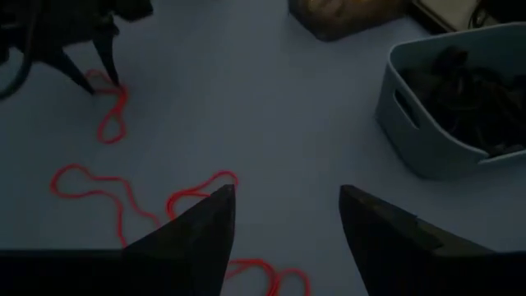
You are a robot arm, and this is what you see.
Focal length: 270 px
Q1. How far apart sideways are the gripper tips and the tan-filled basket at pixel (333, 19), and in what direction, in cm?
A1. 9.0 centimetres to the right, more or less.

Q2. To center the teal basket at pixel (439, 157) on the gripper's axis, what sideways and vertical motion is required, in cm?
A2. Shift 14.8 centimetres to the right and 3.7 centimetres down.

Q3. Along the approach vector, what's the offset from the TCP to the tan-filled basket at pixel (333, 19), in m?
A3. Around 0.348 metres to go.

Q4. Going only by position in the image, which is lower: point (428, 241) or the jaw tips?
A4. In the image, point (428, 241) appears lower than the jaw tips.

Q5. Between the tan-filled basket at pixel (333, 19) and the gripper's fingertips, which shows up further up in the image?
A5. In the image, the tan-filled basket at pixel (333, 19) appears further up.

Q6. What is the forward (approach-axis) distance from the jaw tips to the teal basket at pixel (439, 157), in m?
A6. 0.130 metres from the fingertips.

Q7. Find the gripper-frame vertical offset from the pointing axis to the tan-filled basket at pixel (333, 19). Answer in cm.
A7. The gripper should go 9.8 centimetres up.

